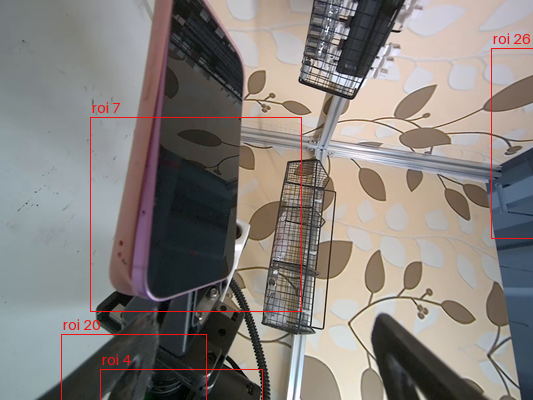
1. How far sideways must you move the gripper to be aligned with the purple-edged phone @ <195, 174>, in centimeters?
3.7 left
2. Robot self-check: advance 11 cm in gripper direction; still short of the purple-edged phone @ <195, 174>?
No
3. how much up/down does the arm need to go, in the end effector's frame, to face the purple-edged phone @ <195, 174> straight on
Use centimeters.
4.6 up
